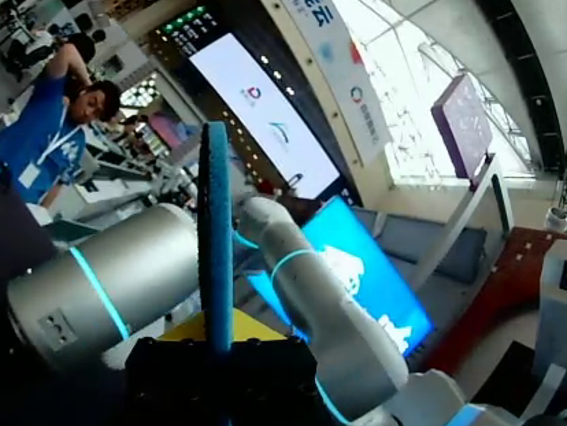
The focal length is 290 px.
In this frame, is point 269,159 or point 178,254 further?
point 269,159

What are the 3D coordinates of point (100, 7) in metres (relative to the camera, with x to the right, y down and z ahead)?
(-4.697, -5.691, 5.242)

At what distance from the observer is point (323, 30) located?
635.3 centimetres

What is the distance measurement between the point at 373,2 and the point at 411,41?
54.12 inches

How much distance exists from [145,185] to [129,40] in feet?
16.24

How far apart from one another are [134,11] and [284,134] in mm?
5829

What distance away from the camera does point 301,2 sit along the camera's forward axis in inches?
232.25

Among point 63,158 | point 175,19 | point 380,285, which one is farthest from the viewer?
point 175,19

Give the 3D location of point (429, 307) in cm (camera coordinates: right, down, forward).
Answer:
(137.5, 85.9, 233.5)

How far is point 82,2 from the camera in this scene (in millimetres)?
4609

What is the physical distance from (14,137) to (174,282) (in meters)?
1.28

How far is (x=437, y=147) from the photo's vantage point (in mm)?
6502

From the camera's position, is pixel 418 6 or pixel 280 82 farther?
pixel 280 82

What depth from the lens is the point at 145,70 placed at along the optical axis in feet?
21.55

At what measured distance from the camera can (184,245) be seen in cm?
24.1

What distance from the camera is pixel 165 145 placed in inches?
269.26

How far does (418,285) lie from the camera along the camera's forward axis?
1.81m

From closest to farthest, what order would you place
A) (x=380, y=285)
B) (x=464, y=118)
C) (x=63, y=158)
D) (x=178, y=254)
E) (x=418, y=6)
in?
(x=178, y=254) < (x=63, y=158) < (x=380, y=285) < (x=464, y=118) < (x=418, y=6)

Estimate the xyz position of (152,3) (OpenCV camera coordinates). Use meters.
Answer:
(-3.527, -6.198, 6.219)

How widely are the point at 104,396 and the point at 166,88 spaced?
792.2cm

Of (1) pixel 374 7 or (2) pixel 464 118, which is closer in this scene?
(2) pixel 464 118

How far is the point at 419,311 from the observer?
151.6 centimetres

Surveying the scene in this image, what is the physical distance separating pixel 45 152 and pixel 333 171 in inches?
300.97
